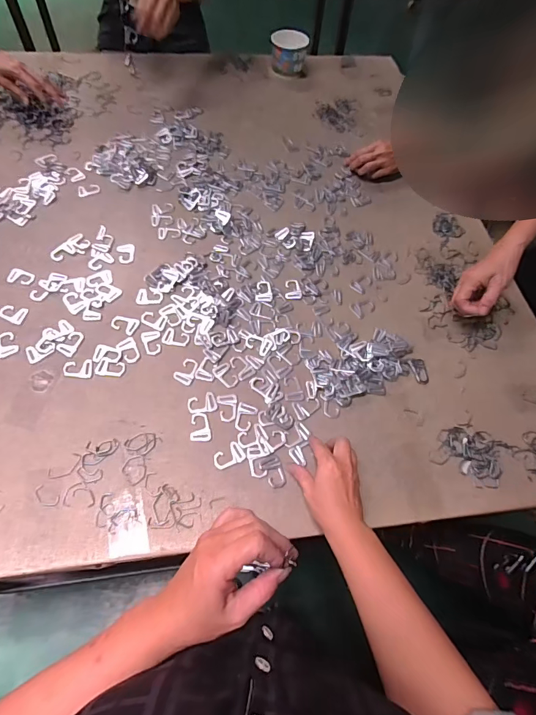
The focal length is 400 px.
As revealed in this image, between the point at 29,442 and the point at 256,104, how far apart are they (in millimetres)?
948

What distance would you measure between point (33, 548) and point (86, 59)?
47.49 inches

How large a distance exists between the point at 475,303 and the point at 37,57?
4.043 ft

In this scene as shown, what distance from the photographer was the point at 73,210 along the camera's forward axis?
79.1 centimetres

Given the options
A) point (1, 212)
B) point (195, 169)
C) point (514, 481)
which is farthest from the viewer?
point (195, 169)

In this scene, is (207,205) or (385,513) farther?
(207,205)

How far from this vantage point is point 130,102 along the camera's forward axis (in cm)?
99.0

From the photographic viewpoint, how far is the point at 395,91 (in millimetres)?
1082

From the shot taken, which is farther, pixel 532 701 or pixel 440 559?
pixel 440 559

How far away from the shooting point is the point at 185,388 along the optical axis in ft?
1.986

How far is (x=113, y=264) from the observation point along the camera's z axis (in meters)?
0.720

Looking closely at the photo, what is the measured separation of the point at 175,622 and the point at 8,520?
1.028 ft

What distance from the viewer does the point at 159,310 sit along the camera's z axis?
672 millimetres

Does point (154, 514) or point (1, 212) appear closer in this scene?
point (154, 514)

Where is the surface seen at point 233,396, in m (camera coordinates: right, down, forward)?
(-0.052, 0.059, 0.604)

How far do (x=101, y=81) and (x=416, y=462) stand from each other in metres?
1.181

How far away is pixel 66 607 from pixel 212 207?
115.9 centimetres

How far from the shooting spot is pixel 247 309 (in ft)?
2.246

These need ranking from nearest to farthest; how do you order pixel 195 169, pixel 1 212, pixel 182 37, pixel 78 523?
pixel 78 523 → pixel 1 212 → pixel 195 169 → pixel 182 37

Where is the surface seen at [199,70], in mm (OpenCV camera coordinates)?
(-188, -792, 1093)

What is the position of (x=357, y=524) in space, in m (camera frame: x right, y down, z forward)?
(0.101, 0.190, 0.455)

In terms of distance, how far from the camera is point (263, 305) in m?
0.692

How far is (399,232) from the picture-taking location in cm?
80.5
